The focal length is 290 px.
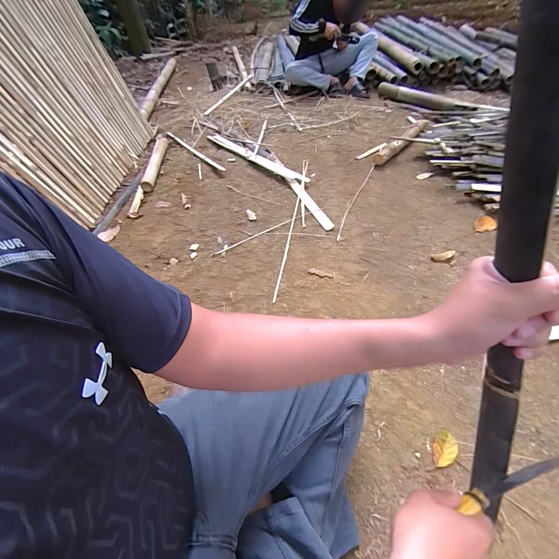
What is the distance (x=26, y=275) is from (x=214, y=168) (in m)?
1.566

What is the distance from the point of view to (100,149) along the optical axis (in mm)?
1508

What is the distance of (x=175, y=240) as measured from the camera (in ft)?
3.933

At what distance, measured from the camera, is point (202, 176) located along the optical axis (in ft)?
5.272

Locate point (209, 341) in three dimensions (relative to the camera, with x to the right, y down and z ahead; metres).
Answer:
(-0.077, 0.068, 0.317)

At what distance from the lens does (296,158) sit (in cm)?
163.3

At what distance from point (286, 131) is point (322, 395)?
178.4cm

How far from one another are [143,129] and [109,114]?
12.69 inches

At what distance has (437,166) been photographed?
1.417 m

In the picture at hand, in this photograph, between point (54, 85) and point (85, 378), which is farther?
point (54, 85)

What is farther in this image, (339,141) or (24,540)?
(339,141)

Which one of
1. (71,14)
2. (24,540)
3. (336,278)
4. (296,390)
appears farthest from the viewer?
(71,14)

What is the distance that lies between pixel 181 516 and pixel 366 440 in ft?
1.544

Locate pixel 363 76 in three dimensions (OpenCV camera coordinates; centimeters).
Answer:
(67.2, -161.6, 229.5)

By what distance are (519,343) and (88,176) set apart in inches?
66.39

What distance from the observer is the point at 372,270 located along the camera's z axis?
3.380 feet

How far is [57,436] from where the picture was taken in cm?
18.7

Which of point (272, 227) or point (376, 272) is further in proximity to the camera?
point (272, 227)

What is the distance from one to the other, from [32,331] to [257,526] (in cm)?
50.6

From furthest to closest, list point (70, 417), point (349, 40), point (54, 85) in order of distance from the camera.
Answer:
point (349, 40), point (54, 85), point (70, 417)

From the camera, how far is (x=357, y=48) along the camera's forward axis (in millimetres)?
2078

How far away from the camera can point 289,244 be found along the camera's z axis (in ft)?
3.726

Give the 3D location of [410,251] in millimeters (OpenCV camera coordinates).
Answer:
(496, -104, 1087)
